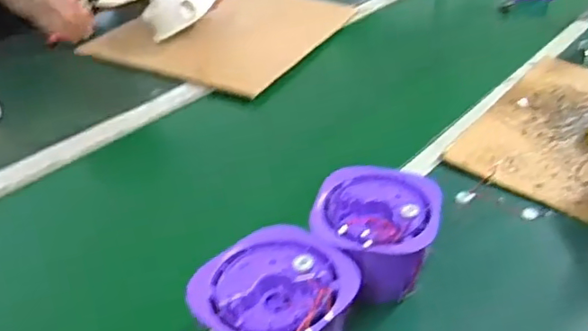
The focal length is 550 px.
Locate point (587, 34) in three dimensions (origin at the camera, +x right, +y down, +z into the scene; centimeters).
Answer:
(66.1, -29.8, 116.8)

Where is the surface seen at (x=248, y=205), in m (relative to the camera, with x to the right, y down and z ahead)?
(-0.083, 0.081, 1.126)

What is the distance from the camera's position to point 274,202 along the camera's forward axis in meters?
1.129

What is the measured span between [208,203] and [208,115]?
0.170 metres

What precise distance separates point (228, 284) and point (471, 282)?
0.979 ft

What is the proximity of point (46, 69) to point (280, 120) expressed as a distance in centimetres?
40.3

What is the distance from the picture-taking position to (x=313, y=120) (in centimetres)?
110.1

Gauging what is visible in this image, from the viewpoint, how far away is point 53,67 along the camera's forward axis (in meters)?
1.067

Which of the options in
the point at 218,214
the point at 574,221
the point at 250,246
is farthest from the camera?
the point at 218,214

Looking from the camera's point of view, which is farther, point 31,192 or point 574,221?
point 31,192

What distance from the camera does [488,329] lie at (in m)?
0.612

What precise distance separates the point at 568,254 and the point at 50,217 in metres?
0.843

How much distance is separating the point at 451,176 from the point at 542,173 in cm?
13.7

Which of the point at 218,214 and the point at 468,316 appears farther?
the point at 218,214

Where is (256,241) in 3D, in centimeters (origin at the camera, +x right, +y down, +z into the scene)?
(-3.5, 7.9, 58.7)

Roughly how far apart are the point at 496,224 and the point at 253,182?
1.765 ft

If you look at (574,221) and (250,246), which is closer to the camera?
(250,246)

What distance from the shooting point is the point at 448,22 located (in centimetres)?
187.4

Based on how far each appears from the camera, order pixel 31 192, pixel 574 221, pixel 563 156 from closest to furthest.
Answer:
1. pixel 574 221
2. pixel 563 156
3. pixel 31 192

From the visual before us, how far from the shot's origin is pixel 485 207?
744mm

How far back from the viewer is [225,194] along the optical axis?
3.666ft

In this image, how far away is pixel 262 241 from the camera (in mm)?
585

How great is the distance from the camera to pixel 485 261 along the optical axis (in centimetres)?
67.0
